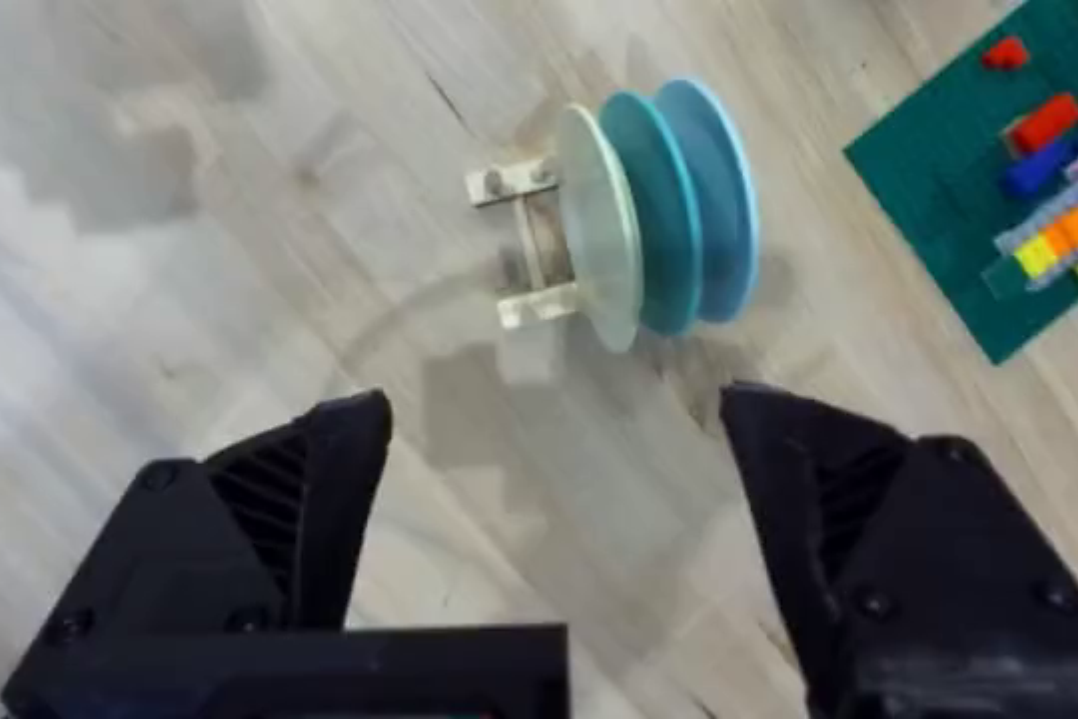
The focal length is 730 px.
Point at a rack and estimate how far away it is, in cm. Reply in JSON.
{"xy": [534, 238], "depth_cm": 39.9}
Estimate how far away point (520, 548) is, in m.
0.429
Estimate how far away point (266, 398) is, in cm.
40.1
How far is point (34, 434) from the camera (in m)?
0.396
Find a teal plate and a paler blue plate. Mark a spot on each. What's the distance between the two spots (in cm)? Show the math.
Teal plate: at (659, 200), depth ≈ 30.7 cm
Paler blue plate: at (721, 190), depth ≈ 30.5 cm
Difference in the image plane ≈ 2.6 cm
Depth difference = 30.7 - 30.5 = 0.2 cm
Straight-line distance = √(difference in the image plane² + depth difference²) = √(2.6² + 0.2²) = 2.6 cm
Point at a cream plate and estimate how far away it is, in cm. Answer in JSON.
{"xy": [601, 228], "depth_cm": 32.0}
